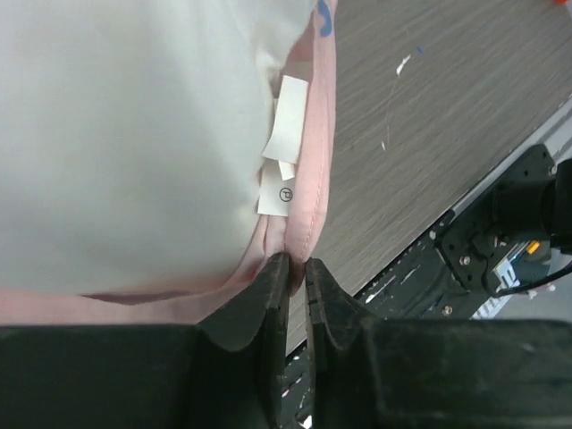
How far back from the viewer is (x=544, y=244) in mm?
449

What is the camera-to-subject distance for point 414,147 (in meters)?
0.39

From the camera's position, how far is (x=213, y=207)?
0.16 m

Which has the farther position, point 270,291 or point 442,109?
point 442,109

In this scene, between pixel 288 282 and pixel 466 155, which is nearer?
pixel 288 282

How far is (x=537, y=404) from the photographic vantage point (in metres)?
0.03

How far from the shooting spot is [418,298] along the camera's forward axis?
0.38 m

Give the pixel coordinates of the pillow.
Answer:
[85, 134]

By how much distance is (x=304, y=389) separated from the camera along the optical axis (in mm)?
336

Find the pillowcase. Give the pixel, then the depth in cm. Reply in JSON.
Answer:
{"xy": [317, 179], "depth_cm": 14.5}

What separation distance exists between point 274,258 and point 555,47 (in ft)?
1.75

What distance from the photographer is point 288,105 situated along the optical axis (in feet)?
0.48

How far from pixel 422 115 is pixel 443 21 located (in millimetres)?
111

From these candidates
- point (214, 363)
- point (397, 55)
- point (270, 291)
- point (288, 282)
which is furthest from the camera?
point (397, 55)

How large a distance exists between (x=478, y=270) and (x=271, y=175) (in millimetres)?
333

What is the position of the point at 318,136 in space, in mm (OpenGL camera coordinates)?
(12, 29, -144)

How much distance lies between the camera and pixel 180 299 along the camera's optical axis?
0.560ft

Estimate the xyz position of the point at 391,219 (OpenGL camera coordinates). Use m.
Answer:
(0.104, -0.005, -0.376)

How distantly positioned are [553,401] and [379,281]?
1.145 feet
